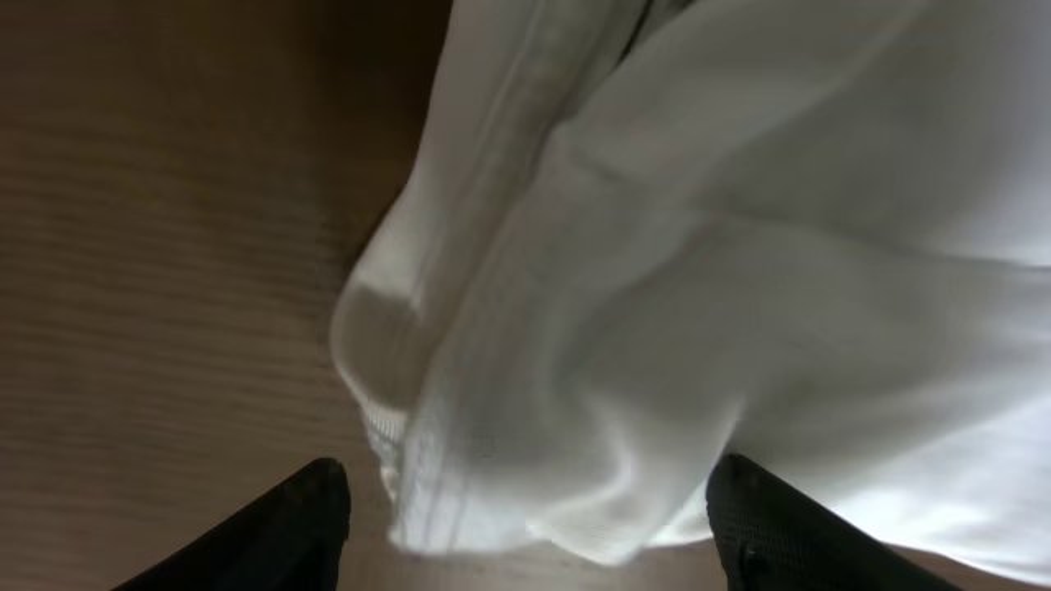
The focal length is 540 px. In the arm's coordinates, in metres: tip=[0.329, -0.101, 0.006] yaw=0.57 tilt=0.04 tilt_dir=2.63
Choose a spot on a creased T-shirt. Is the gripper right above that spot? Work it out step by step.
Creased T-shirt: pixel (706, 261)
Going straight down, the gripper lands at: (523, 482)
Error right in the image: about 0.030 m
Error up in the image: about 0.039 m
Image right, in the arm's axes = (cos(yaw), sin(yaw)) = (cos(0.57), sin(0.57)) = (0.842, 0.540)
Image up, in the arm's axes = (-sin(yaw), cos(yaw)) = (-0.540, 0.842)
Move = error right * image right + error up * image up = 0.030 * (0.842, 0.540) + 0.039 * (-0.540, 0.842) = (0.004, 0.049) m
Target = tip + move = (0.329, -0.101) + (0.004, 0.049) = (0.333, -0.052) m
Distance to move = sqrt(0.004^2 + 0.049^2) = 0.049 m
Lined up (within 0.02 m)? 0.049 >= 0.02, so no
